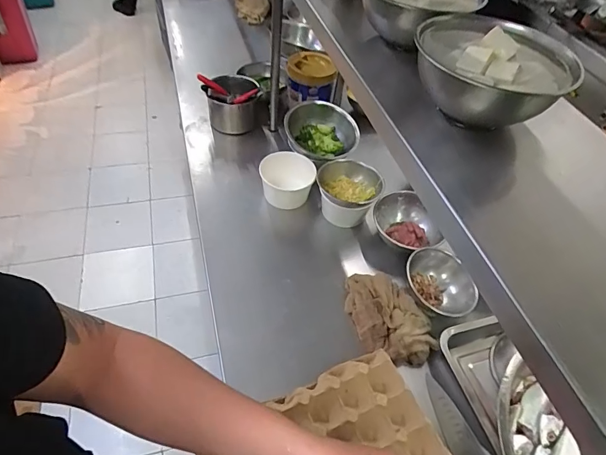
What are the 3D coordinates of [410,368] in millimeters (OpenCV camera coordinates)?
(205, 267, 770)

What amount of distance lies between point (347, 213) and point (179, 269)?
3.946 ft

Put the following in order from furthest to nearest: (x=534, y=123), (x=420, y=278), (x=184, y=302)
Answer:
(x=184, y=302) → (x=420, y=278) → (x=534, y=123)

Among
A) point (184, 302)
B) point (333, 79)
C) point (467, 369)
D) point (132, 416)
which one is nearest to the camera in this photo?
point (132, 416)

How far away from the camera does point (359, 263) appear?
3.052ft

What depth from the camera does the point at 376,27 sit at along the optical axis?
591 mm

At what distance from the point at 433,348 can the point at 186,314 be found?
132.4 cm

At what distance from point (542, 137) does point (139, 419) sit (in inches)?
23.23

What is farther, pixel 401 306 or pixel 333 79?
pixel 333 79

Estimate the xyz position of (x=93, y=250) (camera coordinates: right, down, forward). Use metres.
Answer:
(-0.996, 0.111, 1.924)

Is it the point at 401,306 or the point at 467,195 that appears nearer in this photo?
the point at 467,195

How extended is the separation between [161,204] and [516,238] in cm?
188.2

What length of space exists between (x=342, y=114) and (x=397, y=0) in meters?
0.574

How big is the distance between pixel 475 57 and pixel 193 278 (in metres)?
1.626

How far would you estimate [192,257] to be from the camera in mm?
1934

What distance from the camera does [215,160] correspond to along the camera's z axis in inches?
44.75

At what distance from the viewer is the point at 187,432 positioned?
0.416 meters

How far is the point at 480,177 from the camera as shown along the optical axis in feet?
1.699

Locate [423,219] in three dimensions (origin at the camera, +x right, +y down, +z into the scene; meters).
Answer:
(0.287, -0.019, 0.961)

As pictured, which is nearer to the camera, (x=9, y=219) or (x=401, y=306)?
(x=401, y=306)

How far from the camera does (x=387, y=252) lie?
99.3 cm

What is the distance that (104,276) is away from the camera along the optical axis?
187.2cm

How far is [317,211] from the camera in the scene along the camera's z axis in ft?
3.379
